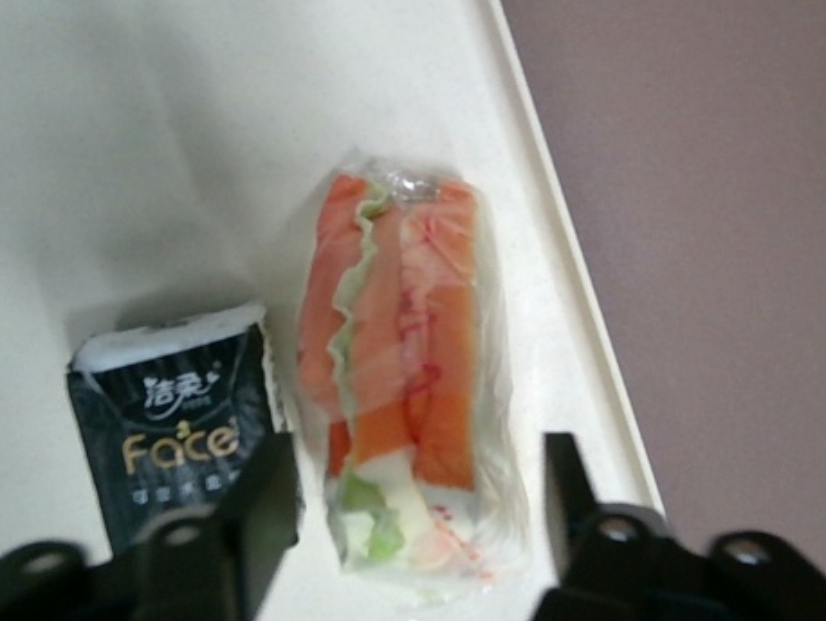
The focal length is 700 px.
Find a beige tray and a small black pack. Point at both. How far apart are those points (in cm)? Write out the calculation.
Beige tray: at (154, 56), depth ≈ 21.4 cm
Small black pack: at (181, 417), depth ≈ 20.1 cm
Gap in the image plane ≈ 10.9 cm
Depth gap = 21.4 − 20.1 = 1.3 cm
Straight-line distance = √(gap in the image plane² + depth gap²) = √(10.9² + 1.3²) = 11.0 cm
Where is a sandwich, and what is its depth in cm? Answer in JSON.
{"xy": [397, 365], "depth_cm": 17.9}
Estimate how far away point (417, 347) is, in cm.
18.1
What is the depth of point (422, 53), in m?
0.229
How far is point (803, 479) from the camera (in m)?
0.279
